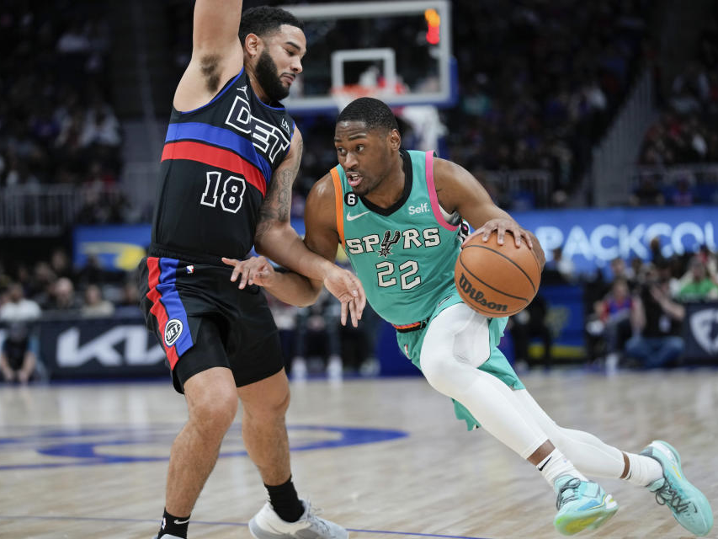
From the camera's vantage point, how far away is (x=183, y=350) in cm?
402

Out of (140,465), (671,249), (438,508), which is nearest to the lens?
(438,508)

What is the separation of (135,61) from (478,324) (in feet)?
67.4

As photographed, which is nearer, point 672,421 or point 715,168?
point 672,421

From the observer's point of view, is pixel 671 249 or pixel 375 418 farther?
pixel 671 249

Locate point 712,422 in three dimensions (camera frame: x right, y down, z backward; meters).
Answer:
(2.91, 1.26, -8.33)

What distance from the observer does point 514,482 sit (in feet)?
19.7

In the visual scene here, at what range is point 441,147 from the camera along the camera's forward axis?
62.8 ft

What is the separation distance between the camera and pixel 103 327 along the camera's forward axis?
15.2 meters

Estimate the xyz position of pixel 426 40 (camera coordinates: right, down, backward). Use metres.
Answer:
(1.06, -3.61, -16.04)

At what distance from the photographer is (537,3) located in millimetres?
23374

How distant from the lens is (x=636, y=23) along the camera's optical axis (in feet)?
73.6

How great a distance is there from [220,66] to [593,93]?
17375 millimetres

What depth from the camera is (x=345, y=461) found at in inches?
277

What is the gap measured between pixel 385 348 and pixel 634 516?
10.1 metres

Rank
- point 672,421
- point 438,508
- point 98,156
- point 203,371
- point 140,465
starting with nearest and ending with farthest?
1. point 203,371
2. point 438,508
3. point 140,465
4. point 672,421
5. point 98,156

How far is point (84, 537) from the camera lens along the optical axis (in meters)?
4.77

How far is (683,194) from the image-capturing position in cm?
1678

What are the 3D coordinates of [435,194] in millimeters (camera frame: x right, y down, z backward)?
(332, -323, -4406)

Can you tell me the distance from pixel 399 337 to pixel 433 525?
911 mm

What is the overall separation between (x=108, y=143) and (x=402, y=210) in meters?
18.2

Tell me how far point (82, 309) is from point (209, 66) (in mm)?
12193

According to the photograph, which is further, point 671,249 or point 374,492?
point 671,249
